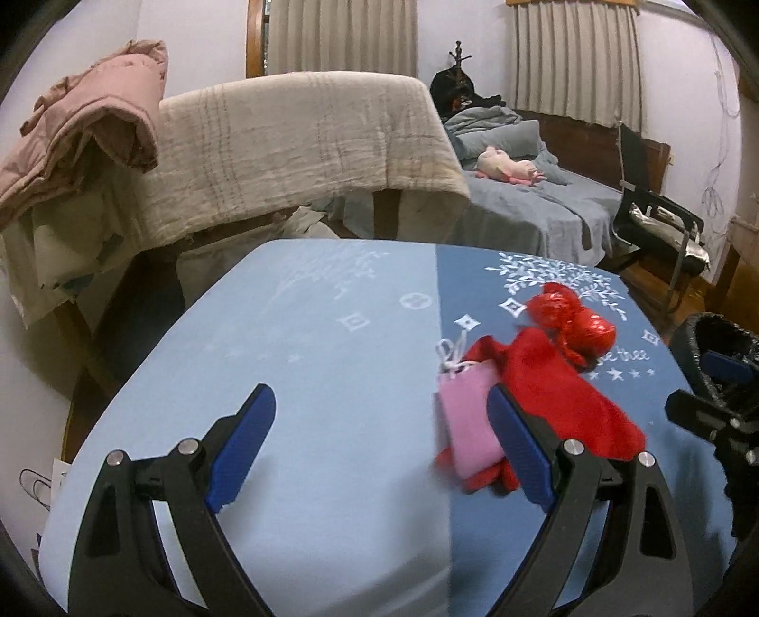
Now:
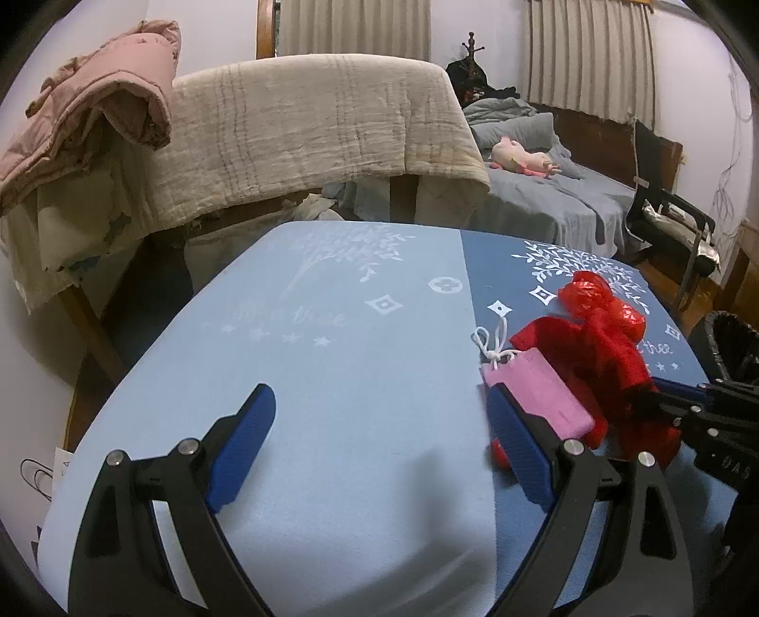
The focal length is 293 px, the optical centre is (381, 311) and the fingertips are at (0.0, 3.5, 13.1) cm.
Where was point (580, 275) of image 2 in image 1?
[549, 286]
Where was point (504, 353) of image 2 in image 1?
[461, 364]
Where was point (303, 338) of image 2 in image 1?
[277, 355]
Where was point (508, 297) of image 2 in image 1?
[478, 311]
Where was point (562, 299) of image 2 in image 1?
[530, 311]
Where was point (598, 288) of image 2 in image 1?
[566, 299]
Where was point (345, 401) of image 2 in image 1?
[314, 413]
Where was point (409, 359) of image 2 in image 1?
[374, 372]
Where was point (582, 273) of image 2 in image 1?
[551, 284]
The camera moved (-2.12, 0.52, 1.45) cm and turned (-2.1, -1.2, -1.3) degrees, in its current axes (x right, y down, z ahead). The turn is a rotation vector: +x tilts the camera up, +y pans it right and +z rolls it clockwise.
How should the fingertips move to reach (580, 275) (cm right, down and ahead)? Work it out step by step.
Match in image 1: (549, 286)
Lens distortion: too large to triangulate
Depth ≈ 22.8 cm
Right of the camera ≈ 18.8 cm
Down from the camera ≈ -3.4 cm
Offset = (right, down, depth) − fingertips = (18.8, -3.4, 22.8) − (0.0, 3.5, 13.1) = (18.8, -6.9, 9.7) cm
Would the fingertips close on that exact spot? no
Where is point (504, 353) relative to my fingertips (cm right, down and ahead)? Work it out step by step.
Match in image 1: (461, 364)
Lens distortion: too large to triangulate
Depth ≈ 19.4 cm
Right of the camera ≈ 8.7 cm
Down from the camera ≈ 3.0 cm
Offset = (right, down, depth) − fingertips = (8.7, 3.0, 19.4) − (0.0, 3.5, 13.1) = (8.7, -0.5, 6.3) cm
Would the fingertips close on that exact spot? no
